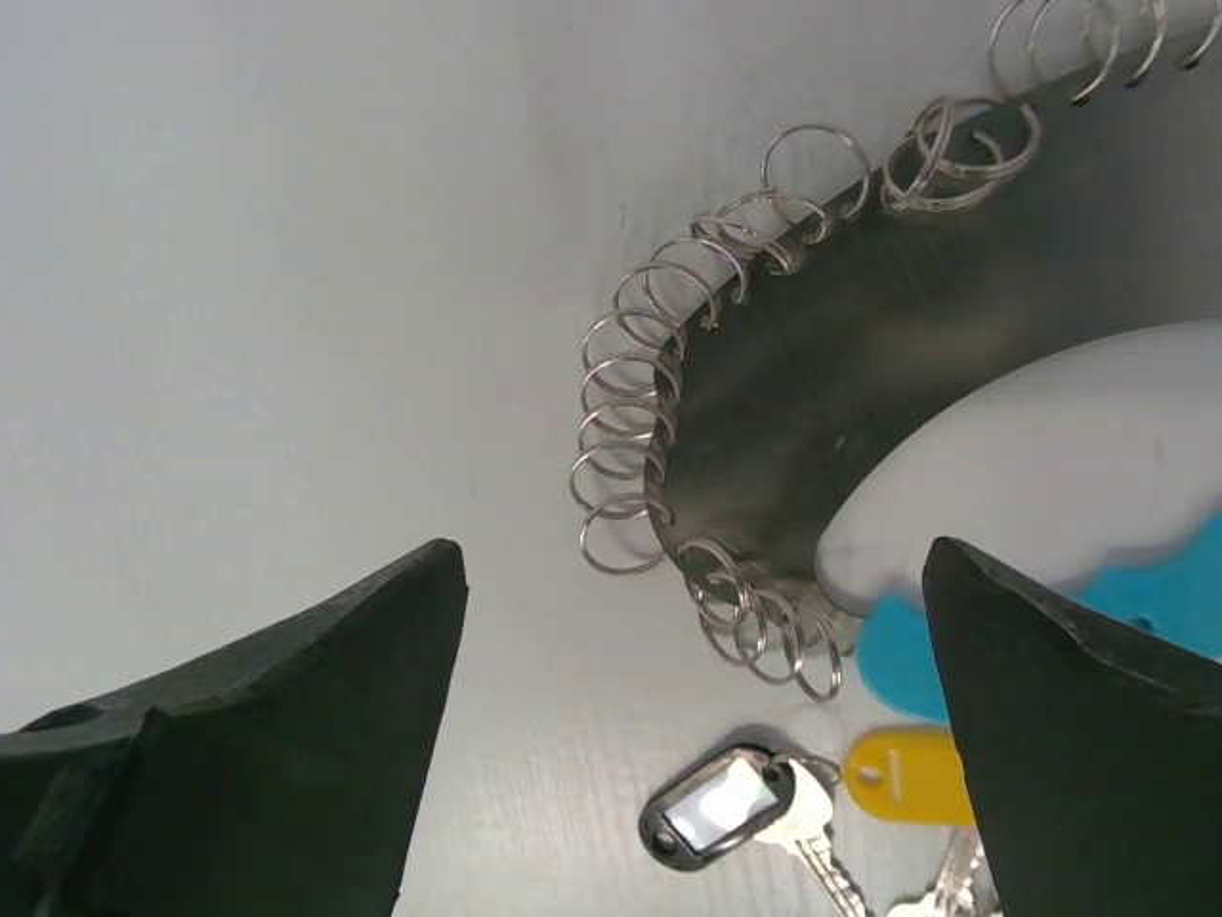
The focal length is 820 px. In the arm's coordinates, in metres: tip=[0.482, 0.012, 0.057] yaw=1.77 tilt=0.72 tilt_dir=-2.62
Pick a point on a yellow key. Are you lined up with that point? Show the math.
Yellow key: at (905, 768)
Where the gripper would land if lowered vertically: (746, 491)
Error right in the image ≈ 0.040 m
Error up in the image ≈ -0.065 m
Image right, in the arm's axes = (cos(yaw), sin(yaw)) = (cos(1.77), sin(1.77)) = (-0.198, 0.980)
Image up, in the arm's axes = (-sin(yaw), cos(yaw)) = (-0.980, -0.198)
Move = error right × image right + error up × image up = 0.040 × (-0.198, 0.980) + (-0.065) × (-0.980, -0.198) = (0.056, 0.052) m
Goal = tip + move = (0.482, 0.012) + (0.056, 0.052) = (0.538, 0.064) m
Distance to move = √(0.056² + 0.052²) = 0.076 m
Lined up (within 0.02 m)? 0.076 ≥ 0.02, so no
